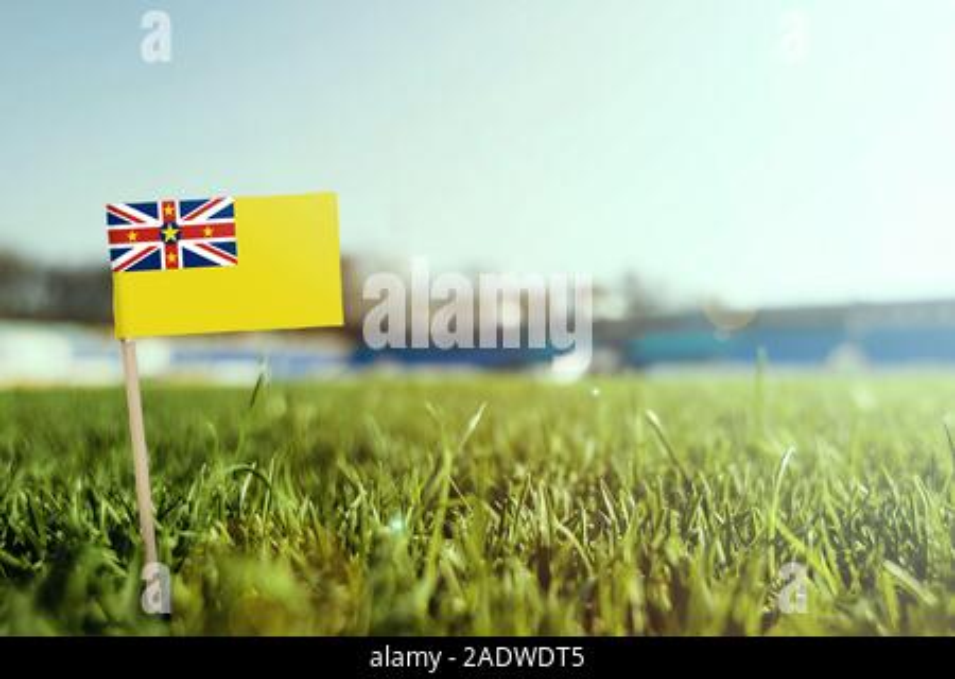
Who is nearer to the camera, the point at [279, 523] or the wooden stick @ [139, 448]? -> The wooden stick @ [139, 448]
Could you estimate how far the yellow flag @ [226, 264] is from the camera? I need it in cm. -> Around 19.3 centimeters
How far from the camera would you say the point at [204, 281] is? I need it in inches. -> Around 7.6 inches
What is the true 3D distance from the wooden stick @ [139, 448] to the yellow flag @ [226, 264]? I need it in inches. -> Around 1.2 inches
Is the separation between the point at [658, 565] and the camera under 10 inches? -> Yes
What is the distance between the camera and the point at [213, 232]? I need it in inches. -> Around 7.6 inches
